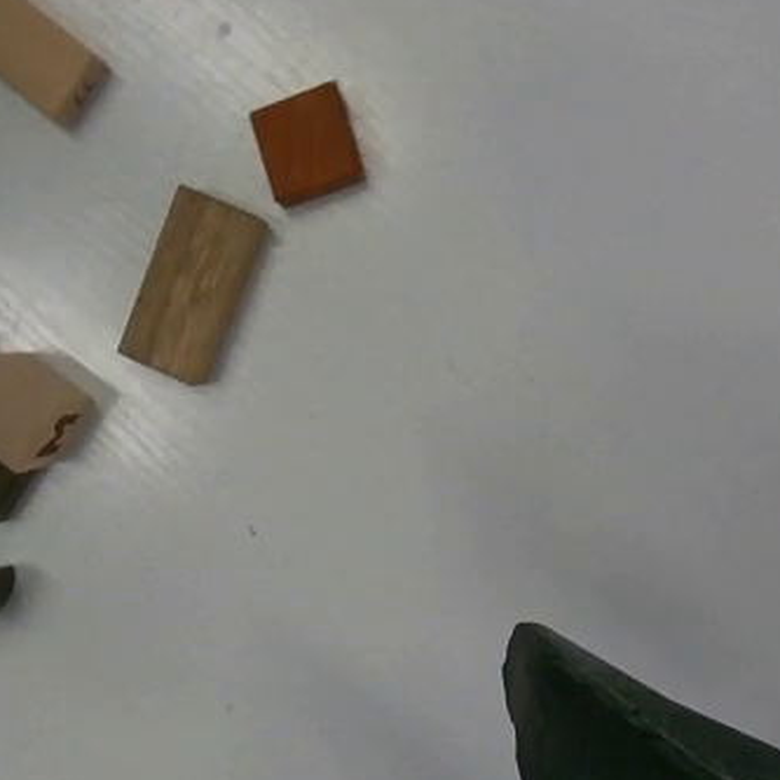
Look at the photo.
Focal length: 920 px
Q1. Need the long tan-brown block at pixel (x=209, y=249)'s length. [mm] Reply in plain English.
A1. Around 58 millimetres, longest side.

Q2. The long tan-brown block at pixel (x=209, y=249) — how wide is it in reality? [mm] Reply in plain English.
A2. 32 millimetres, roughly.

